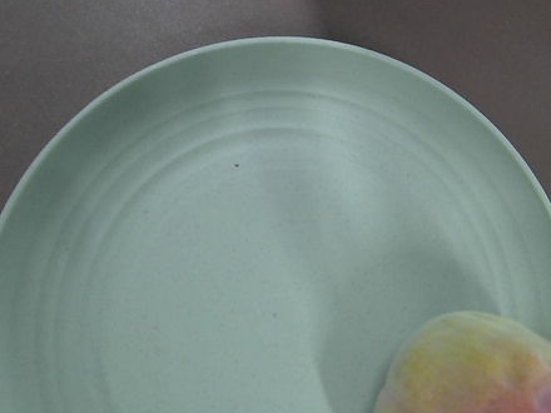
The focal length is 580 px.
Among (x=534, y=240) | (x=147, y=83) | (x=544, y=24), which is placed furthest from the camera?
(x=544, y=24)

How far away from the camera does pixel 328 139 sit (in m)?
0.247

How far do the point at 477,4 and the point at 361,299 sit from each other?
153mm

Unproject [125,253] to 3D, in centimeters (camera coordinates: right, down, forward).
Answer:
(-5.9, 1.8, 22.9)

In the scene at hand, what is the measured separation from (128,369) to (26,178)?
8.2 centimetres

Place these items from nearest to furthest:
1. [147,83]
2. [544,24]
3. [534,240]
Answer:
[147,83] < [534,240] < [544,24]

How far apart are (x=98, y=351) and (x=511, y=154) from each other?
0.594ft

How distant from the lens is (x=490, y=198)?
9.65 inches

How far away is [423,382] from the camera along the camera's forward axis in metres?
0.187

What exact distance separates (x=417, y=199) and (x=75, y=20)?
0.167 metres

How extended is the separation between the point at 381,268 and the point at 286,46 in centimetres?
10.1

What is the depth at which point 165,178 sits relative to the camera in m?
0.234

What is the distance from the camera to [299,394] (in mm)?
236

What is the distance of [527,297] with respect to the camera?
9.57 inches

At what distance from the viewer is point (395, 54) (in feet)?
0.868

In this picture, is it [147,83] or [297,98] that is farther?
[297,98]

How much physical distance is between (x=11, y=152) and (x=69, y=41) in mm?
52

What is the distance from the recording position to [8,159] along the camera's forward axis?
9.26 inches

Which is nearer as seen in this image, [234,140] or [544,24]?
[234,140]

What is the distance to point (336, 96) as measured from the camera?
24.3 centimetres

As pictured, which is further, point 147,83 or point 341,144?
point 341,144

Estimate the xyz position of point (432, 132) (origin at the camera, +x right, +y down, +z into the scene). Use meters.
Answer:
(0.067, -0.032, 0.245)

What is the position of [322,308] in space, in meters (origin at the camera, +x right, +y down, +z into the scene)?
(0.019, 0.042, 0.241)
